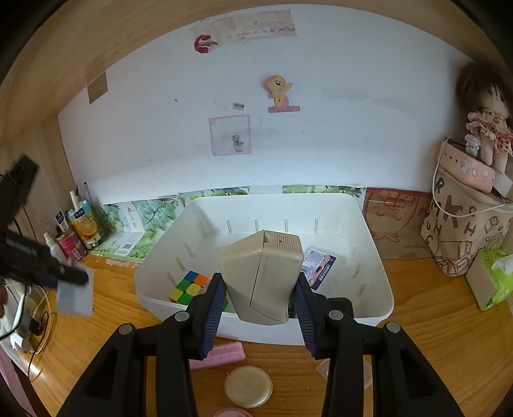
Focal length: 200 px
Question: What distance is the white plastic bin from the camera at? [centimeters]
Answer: 36.1cm

